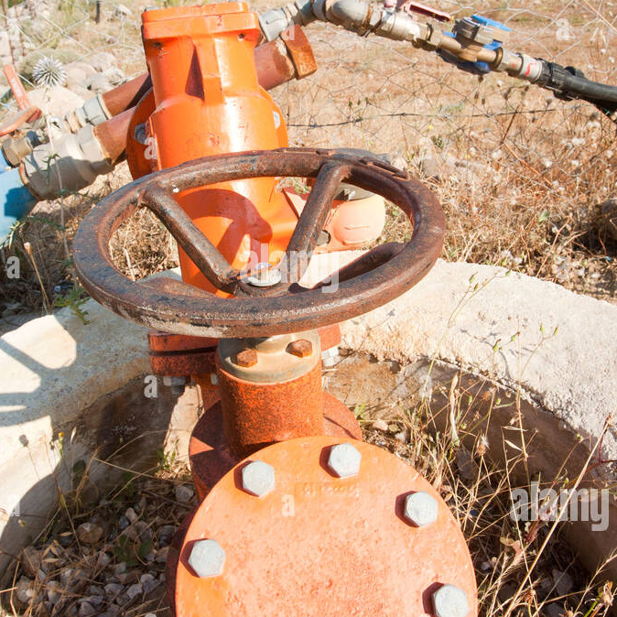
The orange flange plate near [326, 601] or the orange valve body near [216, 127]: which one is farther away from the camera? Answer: It's the orange valve body.
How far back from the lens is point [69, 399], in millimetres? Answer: The depth is 852 millimetres.
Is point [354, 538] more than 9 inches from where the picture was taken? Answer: Yep
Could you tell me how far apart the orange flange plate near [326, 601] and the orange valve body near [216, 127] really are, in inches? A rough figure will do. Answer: I get 17 inches.
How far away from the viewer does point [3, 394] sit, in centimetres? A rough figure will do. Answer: It's roughly 84 centimetres from the lens.
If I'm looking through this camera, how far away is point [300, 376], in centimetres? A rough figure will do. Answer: Close to 59 centimetres.
